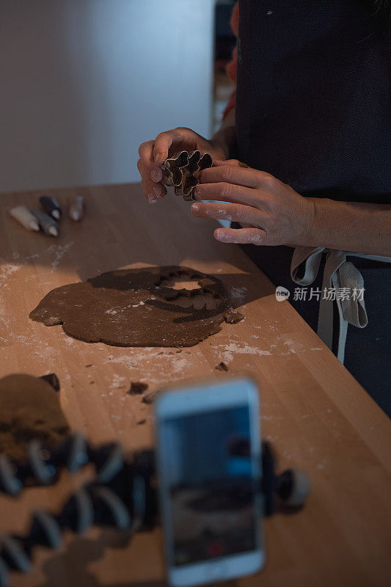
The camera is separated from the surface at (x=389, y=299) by 104.2 centimeters.
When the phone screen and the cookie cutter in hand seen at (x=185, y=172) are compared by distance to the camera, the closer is the phone screen.
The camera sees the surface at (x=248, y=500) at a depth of 65.4 centimeters.
